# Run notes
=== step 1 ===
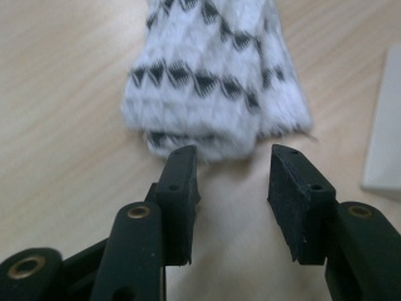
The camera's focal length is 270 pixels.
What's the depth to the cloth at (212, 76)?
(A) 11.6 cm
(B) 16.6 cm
A
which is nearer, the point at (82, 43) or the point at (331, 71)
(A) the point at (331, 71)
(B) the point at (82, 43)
A
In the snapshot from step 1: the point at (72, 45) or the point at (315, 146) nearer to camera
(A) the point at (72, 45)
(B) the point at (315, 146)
B
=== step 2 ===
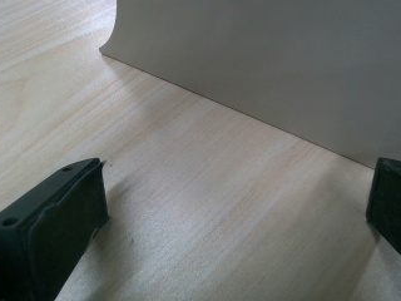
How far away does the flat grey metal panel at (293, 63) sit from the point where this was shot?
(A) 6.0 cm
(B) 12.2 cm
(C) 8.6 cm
C
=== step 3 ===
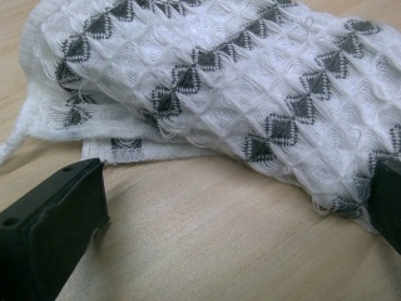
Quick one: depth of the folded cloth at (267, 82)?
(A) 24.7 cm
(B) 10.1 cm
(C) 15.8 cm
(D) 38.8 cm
B
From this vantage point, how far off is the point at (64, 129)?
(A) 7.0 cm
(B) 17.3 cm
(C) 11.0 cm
C
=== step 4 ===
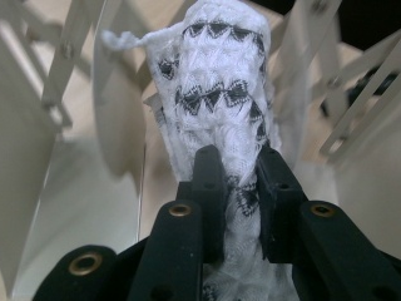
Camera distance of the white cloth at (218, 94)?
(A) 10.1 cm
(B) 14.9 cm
A
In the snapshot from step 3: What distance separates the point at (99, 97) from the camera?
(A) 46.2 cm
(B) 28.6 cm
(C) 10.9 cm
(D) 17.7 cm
C
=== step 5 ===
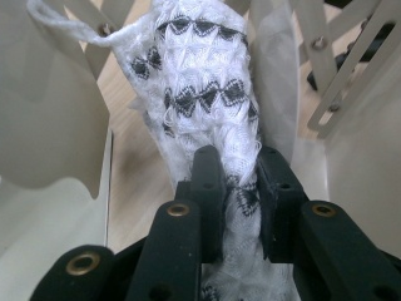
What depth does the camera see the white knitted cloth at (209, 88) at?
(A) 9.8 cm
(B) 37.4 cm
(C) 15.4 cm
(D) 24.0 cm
A
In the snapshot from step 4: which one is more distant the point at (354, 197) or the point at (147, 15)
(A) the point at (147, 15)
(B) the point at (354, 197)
A
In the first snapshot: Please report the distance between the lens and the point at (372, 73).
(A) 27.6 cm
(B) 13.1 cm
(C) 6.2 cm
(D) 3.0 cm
B
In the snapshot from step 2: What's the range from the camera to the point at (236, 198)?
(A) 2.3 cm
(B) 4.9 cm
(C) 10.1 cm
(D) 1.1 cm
C
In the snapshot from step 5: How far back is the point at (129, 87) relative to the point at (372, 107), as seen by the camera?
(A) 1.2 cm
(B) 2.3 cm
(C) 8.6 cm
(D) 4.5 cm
C
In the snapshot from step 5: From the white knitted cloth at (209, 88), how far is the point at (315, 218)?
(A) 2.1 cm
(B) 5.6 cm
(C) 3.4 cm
B
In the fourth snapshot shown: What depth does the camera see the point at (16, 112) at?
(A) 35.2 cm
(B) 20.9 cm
B
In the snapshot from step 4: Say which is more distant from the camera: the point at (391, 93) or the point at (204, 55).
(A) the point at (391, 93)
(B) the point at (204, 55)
A
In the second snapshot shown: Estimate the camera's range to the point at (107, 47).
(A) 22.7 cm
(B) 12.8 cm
B
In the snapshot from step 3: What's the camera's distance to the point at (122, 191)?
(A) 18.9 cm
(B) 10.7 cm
B
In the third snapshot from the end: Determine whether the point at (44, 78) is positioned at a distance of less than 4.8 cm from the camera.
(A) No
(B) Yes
A
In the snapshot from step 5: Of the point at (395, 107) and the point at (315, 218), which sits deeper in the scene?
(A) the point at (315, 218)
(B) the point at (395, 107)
B
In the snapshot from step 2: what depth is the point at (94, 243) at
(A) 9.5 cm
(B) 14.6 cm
A
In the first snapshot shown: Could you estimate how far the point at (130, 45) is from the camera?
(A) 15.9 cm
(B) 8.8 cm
A
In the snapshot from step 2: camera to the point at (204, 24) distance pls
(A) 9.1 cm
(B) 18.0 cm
A
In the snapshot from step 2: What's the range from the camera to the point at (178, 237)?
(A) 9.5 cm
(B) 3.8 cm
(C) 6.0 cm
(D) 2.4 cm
A
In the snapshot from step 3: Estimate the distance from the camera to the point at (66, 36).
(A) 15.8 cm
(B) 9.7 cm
B
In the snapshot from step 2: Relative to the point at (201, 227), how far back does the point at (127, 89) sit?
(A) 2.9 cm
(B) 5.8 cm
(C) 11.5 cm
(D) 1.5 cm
A
